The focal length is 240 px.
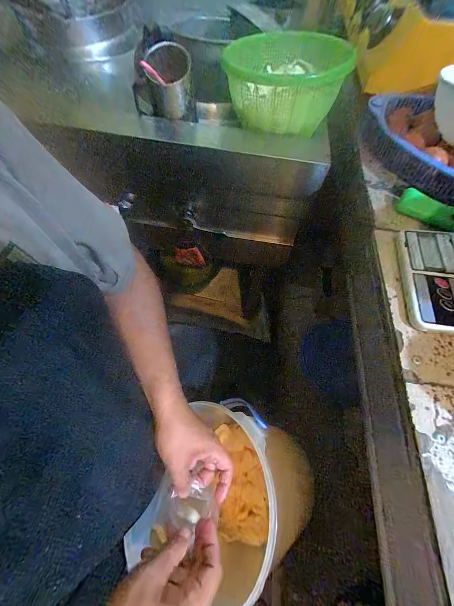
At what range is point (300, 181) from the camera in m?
0.47

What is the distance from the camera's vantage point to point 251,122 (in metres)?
0.48

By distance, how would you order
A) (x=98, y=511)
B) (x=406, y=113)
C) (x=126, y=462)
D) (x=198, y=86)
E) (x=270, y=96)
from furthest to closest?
(x=198, y=86) → (x=406, y=113) → (x=270, y=96) → (x=126, y=462) → (x=98, y=511)

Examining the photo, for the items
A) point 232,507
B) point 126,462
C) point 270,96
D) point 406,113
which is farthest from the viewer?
point 232,507

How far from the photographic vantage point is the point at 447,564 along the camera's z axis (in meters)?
0.19

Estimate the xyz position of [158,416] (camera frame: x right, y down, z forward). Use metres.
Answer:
(-0.088, 0.146, 0.309)

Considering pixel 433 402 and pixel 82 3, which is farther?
pixel 82 3

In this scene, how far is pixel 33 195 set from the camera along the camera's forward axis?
19.2cm

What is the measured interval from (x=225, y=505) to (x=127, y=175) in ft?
2.39

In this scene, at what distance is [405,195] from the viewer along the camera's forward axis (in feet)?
1.17

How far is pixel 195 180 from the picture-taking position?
49.7cm

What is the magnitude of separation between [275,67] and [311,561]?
3.296 feet

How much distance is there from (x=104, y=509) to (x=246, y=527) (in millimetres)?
356

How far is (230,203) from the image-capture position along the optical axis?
0.54 meters

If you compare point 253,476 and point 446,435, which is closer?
point 446,435

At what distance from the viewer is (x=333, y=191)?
0.47 metres

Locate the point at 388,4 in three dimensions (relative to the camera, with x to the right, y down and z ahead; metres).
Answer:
(0.283, -0.522, 0.422)

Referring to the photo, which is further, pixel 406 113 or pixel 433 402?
pixel 406 113

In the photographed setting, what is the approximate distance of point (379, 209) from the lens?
0.37 metres

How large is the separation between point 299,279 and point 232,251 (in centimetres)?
21.0

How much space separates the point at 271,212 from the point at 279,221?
34 millimetres

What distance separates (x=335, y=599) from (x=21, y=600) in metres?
0.53

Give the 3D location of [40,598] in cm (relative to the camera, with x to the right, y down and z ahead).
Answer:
(-15.6, 24.8, 20.2)
